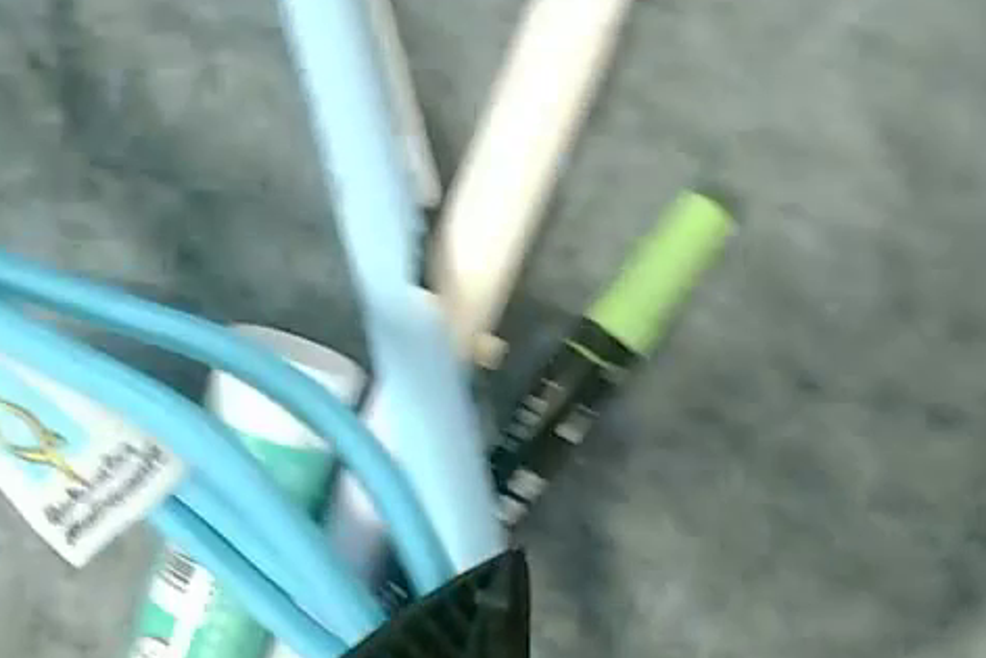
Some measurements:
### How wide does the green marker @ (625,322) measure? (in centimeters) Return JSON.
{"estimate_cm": 1.1}

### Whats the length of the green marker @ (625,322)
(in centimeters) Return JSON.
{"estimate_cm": 5.7}

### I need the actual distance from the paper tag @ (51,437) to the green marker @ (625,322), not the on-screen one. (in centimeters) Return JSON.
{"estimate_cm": 8.4}

